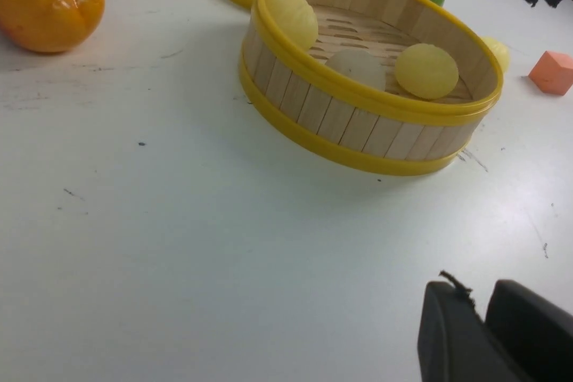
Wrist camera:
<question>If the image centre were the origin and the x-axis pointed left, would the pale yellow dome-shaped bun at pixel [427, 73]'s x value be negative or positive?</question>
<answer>negative</answer>
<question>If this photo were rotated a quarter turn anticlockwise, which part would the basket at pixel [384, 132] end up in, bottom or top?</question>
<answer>top</answer>
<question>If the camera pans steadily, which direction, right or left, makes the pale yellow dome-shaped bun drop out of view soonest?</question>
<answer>left</answer>
